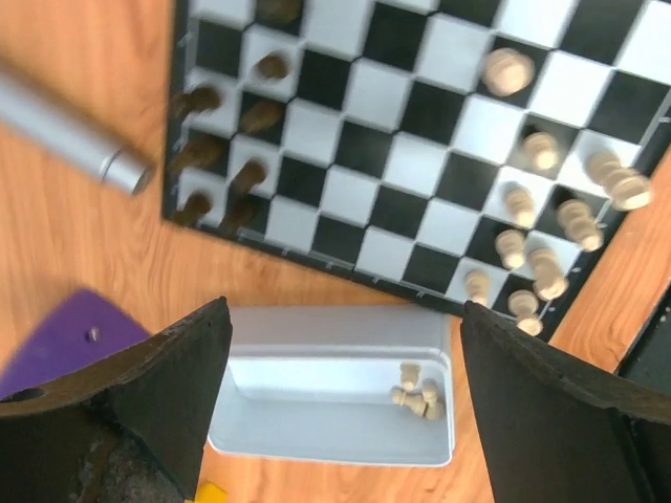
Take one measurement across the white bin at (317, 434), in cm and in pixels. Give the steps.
Actual size ≈ 11.8 cm
Opposite edges: (331, 306), (331, 461)
Apparent size = 461 − 306 = 155 px
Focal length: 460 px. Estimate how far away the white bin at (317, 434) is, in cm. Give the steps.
Depth = focal length × actual size ÷ apparent size = 460 × 11.8 ÷ 155 = 35.0 cm
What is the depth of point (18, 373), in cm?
31.5
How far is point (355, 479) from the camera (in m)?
0.438
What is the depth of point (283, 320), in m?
0.333
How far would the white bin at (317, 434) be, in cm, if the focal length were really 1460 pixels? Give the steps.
Depth = focal length × actual size ÷ apparent size = 1460 × 11.8 ÷ 155 = 111.1 cm
